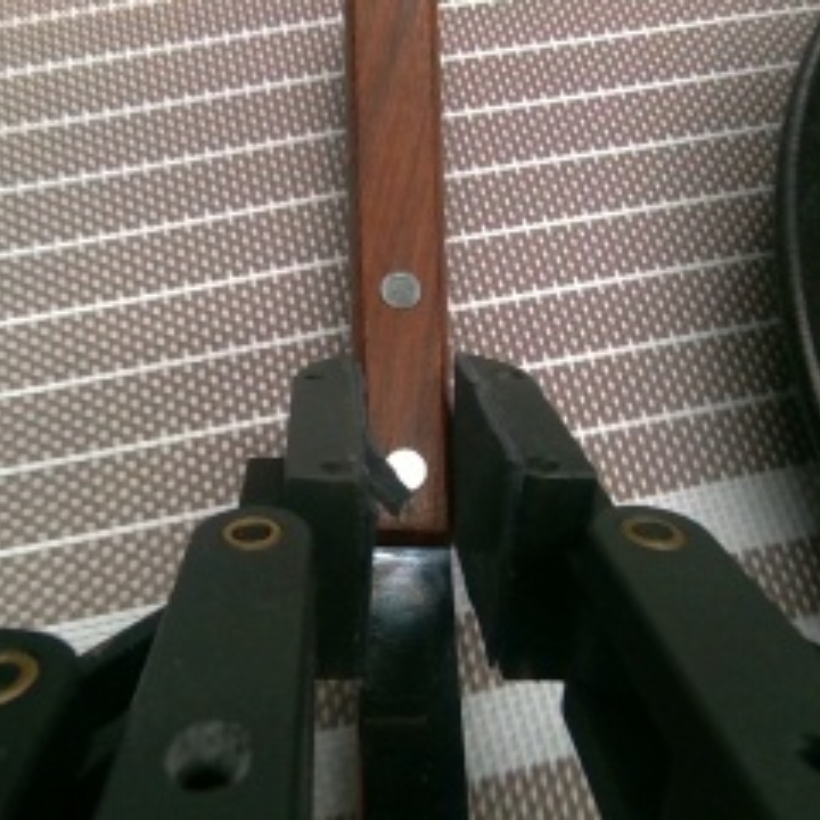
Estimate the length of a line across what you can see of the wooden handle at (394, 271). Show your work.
Actual size ~ 1.2 cm
Opposite edges: (355, 272), (444, 270)
Size in pixels = sqrt((444 - 355)**2 + (272 - 270)**2) = 89 px
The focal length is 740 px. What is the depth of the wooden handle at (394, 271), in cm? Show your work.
Distance = focal length * actual size / size in pixels = 740 * 1.2 / 89 = 10.0 cm
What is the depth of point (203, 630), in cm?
6.1
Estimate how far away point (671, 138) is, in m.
0.14
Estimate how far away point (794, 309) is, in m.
0.10
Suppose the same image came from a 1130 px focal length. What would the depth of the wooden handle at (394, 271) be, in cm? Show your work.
Distance = focal length * actual size / size in pixels = 1130 * 1.2 / 89 = 15.2 cm
